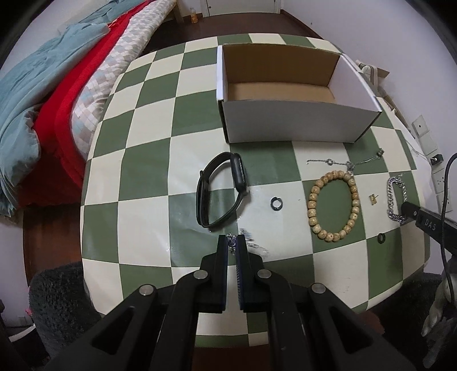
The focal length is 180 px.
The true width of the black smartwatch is 5.1 cm.
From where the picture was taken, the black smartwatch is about 16.2 cm away.
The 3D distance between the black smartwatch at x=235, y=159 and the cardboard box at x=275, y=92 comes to 14.8 cm.
